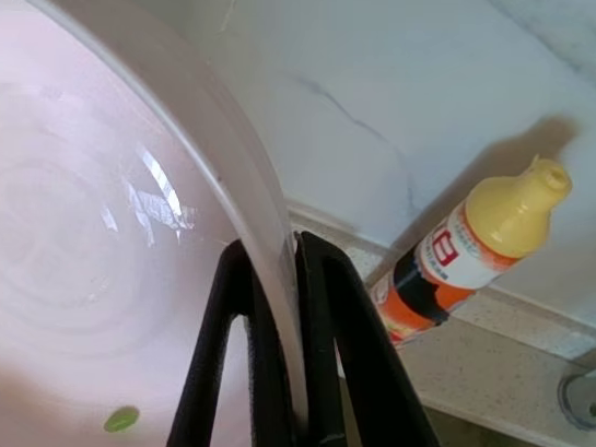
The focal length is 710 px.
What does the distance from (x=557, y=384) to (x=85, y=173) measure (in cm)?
58.3

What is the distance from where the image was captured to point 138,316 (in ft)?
0.50

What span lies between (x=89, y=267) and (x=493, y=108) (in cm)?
39.1

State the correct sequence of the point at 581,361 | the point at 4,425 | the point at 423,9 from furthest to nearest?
the point at 581,361, the point at 423,9, the point at 4,425

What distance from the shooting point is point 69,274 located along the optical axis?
151 mm

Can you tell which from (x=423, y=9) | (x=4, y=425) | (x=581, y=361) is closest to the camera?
(x=4, y=425)

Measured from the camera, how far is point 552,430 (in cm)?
61.1

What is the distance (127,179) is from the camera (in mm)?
142

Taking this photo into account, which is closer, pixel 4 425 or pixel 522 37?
pixel 4 425

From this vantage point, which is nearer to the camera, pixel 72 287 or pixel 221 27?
pixel 72 287

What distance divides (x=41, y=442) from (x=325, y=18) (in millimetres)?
359

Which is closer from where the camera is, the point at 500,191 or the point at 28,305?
the point at 28,305

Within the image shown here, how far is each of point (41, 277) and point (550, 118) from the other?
412mm

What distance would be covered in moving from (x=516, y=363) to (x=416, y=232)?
0.16 meters

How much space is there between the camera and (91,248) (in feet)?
0.49

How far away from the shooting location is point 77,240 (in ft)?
0.49

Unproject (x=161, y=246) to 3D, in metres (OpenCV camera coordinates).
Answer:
(-0.029, 0.005, 0.147)

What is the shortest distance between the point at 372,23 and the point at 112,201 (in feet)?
1.12

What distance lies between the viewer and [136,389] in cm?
15.5

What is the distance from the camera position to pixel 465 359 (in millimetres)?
626

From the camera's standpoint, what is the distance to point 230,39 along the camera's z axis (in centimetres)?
47.2

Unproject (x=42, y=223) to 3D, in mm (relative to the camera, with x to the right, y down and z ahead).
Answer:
(-56, 0, 148)

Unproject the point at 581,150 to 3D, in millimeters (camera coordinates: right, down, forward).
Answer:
(188, -48, 505)
